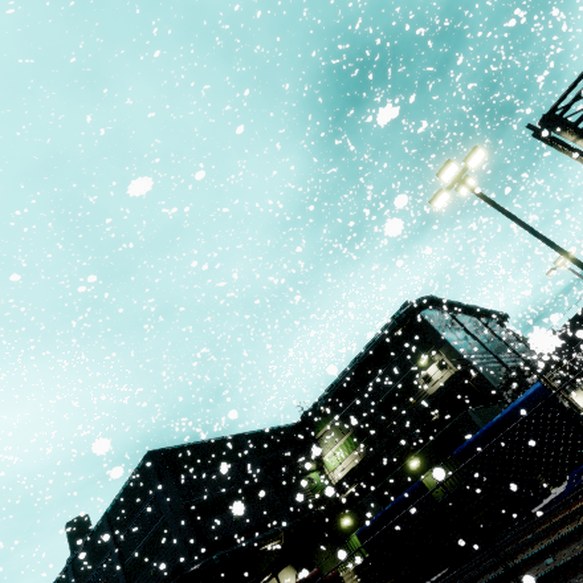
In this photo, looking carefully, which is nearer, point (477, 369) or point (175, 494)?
point (175, 494)

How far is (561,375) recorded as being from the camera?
4802 centimetres

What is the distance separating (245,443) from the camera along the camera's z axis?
34.6 metres

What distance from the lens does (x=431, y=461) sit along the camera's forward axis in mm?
24391

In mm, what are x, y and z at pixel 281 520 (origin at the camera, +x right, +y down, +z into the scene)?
(-785, 16869, 30724)

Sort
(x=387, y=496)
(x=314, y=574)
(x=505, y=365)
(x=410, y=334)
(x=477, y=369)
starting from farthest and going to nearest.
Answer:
(x=505, y=365) > (x=410, y=334) > (x=477, y=369) > (x=387, y=496) > (x=314, y=574)

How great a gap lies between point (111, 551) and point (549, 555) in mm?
32022

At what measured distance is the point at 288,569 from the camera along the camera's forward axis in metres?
28.2

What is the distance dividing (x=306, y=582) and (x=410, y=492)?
725cm

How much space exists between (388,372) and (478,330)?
13150 mm

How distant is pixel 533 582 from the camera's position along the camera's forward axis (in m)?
5.81

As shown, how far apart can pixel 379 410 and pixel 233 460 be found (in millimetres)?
12540

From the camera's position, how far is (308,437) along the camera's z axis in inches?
1569

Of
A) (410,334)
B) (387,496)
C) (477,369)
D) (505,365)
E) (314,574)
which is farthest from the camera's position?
(505,365)

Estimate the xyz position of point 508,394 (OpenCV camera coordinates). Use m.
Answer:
(15.61, 7.52, 31.38)

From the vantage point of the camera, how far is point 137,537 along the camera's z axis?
29019mm

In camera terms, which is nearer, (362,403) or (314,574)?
(314,574)

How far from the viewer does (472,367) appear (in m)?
31.0

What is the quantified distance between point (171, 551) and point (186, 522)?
2.11m

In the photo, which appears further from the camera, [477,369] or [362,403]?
[362,403]

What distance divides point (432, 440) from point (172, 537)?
17.0 meters

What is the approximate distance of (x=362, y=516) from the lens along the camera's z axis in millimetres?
26731

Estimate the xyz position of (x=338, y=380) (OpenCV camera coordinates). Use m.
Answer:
(3.99, 7.83, 36.78)
